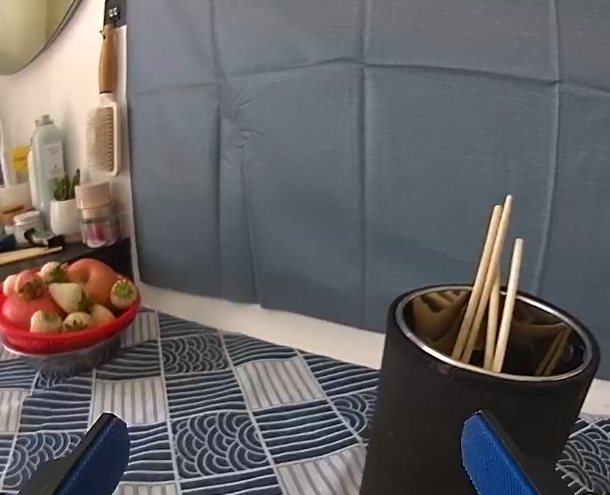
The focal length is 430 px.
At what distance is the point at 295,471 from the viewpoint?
0.931 feet

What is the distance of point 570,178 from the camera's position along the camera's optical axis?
1.177 feet

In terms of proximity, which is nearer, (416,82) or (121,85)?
(416,82)

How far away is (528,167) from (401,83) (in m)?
0.154

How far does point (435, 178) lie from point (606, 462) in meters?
0.325

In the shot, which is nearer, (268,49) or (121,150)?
(268,49)

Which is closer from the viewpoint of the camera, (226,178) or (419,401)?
(419,401)

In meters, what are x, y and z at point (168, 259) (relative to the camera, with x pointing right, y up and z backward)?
(-0.206, -0.016, -0.623)

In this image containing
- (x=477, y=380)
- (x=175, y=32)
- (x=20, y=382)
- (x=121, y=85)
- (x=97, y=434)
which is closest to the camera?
(x=97, y=434)

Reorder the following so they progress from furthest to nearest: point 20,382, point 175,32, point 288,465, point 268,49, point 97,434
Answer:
point 175,32 → point 268,49 → point 20,382 → point 288,465 → point 97,434

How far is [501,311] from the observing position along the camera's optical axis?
0.218 metres

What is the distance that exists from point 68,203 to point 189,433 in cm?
47.4

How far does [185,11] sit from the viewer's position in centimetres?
50.8

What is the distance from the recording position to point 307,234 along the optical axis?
0.507 m

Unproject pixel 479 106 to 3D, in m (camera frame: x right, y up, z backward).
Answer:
(0.174, 0.145, -0.385)

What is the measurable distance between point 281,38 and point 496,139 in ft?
0.873

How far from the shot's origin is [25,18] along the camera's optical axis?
2.166 feet

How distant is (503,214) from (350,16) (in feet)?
1.048

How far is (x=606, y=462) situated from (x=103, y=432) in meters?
0.388

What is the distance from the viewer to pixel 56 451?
275 millimetres

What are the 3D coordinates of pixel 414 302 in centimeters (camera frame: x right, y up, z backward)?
(5.6, -2.7, -21.0)

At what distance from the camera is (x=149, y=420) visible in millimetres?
329

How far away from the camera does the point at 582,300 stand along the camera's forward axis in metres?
0.376
